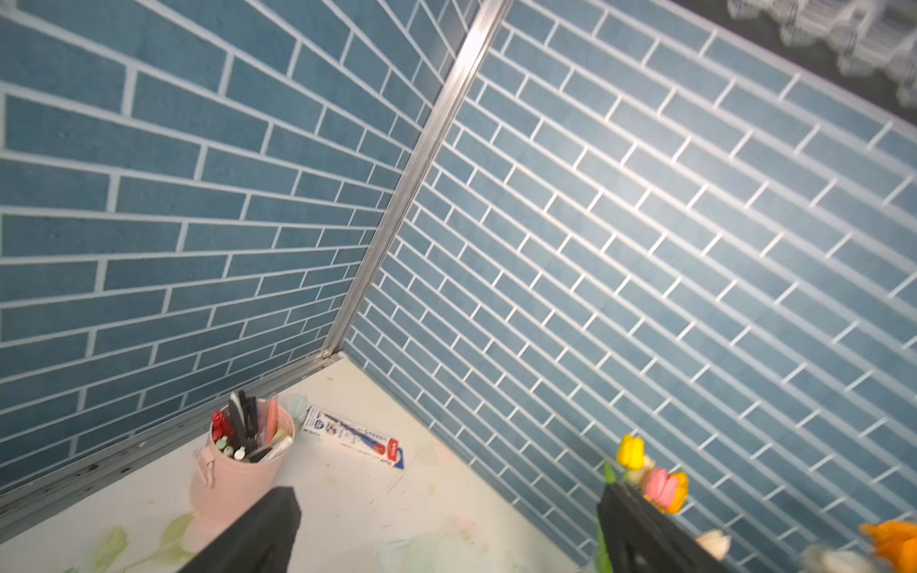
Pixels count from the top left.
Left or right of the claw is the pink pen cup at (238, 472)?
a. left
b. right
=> a. left
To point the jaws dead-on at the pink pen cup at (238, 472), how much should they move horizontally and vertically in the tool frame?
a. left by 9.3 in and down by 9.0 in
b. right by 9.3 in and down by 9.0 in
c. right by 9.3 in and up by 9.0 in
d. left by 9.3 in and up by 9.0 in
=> a. left by 9.3 in and down by 9.0 in
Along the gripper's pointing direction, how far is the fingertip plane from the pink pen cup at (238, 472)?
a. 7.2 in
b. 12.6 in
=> a. 7.2 in
